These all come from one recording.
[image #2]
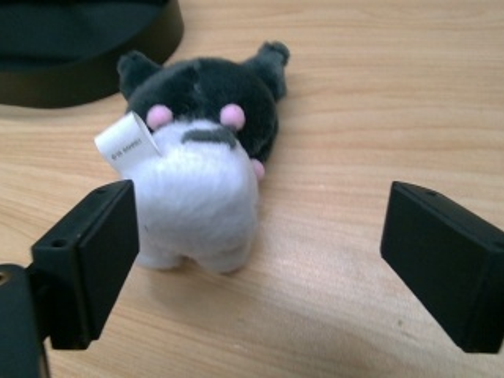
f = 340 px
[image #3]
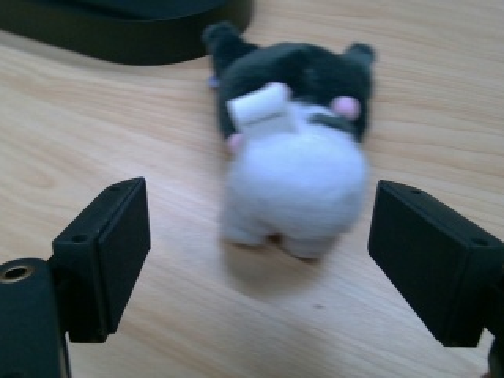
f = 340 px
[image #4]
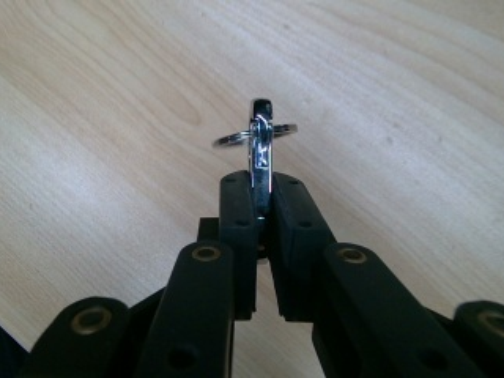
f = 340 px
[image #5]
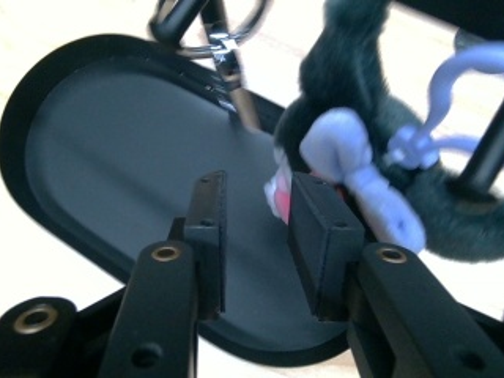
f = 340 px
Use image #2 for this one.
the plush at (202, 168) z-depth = 0.110 metres.
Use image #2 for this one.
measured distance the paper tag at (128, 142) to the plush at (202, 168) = 0.025 metres.
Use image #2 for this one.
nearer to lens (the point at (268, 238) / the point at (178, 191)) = The point at (178, 191).
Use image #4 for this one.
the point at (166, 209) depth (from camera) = 0.156 metres.
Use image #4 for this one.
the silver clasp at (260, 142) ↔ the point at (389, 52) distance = 0.105 metres.
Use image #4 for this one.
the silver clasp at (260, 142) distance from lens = 0.092 metres.
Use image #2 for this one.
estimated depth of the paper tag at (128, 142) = 0.108 metres.
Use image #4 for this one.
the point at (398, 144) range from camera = 0.158 metres.
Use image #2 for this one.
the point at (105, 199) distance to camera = 0.080 metres.
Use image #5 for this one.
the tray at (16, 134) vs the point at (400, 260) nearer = The point at (400, 260).
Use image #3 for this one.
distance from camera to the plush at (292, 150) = 0.111 metres.
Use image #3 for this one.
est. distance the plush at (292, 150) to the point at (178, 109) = 0.107 metres.
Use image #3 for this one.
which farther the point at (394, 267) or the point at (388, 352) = The point at (388, 352).
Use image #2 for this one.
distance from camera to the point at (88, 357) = 0.126 metres.
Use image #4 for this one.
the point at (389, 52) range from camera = 0.161 metres.
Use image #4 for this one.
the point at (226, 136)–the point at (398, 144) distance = 0.077 metres.
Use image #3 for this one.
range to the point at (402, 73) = 0.227 metres.
